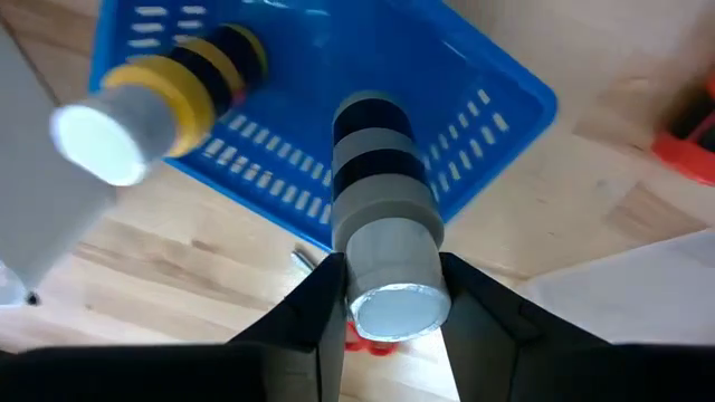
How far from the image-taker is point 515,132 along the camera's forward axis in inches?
5.37

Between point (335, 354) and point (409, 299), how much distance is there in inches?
0.83

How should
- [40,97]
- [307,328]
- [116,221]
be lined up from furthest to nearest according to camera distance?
[116,221] > [40,97] > [307,328]

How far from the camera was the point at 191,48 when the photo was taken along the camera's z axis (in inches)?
5.31

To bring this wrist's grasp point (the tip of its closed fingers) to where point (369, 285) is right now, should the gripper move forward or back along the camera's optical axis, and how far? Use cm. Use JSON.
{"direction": "back", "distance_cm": 2.6}

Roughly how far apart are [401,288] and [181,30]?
150 millimetres

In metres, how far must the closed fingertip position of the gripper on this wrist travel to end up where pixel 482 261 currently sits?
0.149

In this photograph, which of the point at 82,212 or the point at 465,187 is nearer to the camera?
the point at 465,187

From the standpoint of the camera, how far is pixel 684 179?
0.620 ft

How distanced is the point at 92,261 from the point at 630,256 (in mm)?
396

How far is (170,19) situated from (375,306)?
147 mm

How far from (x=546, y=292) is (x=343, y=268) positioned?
20.3cm

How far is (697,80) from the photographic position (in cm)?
16.2

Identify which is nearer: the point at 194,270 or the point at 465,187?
the point at 465,187

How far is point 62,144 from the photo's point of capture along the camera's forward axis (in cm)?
10.5

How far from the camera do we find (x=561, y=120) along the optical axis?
0.181m

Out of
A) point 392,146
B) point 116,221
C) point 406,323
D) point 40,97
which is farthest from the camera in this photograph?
point 116,221

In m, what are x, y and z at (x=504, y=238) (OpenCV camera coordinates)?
(0.090, 0.021, 0.226)

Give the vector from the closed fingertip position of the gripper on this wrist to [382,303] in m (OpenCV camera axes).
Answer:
(-0.005, 0.004, -0.025)

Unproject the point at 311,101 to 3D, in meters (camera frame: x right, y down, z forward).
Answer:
(-0.026, -0.055, 0.191)

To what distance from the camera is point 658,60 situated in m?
0.160

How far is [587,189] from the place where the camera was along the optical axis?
200 mm

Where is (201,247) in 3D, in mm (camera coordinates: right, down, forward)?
(-119, 32, 270)

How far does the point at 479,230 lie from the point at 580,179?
2.45 inches

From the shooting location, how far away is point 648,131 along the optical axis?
0.582 ft

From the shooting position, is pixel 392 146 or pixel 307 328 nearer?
pixel 307 328

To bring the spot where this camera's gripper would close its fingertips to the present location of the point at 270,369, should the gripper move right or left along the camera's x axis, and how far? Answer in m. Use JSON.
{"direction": "left", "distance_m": 0.019}
